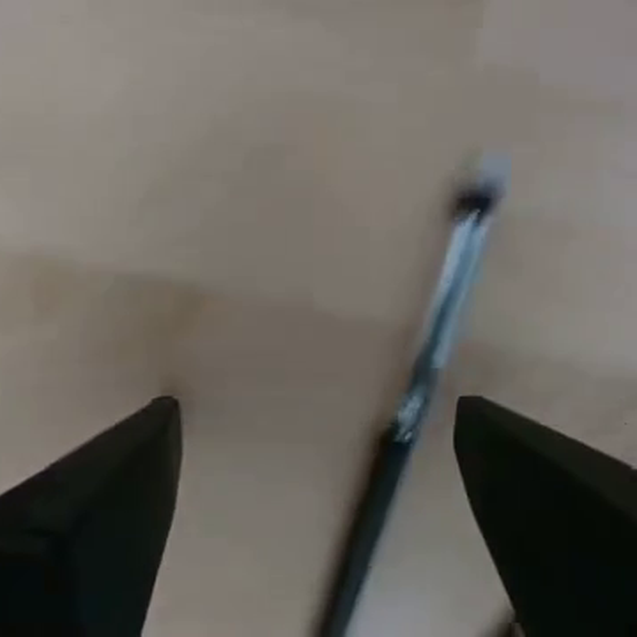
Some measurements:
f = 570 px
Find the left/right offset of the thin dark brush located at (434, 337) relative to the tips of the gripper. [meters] 0.025 m to the right.
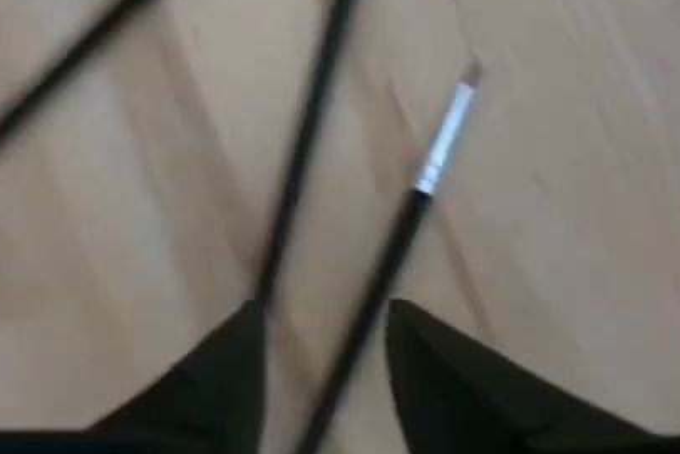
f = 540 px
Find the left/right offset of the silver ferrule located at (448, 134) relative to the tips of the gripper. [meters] 0.035 m to the right.
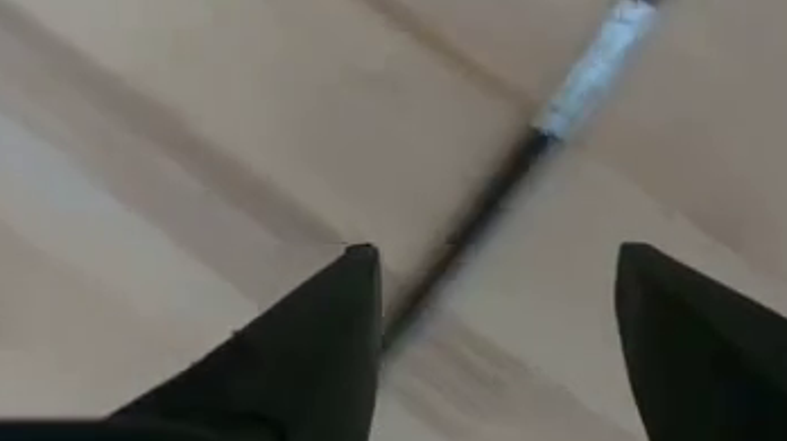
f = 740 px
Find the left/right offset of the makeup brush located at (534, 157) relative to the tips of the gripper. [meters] 0.012 m to the right.
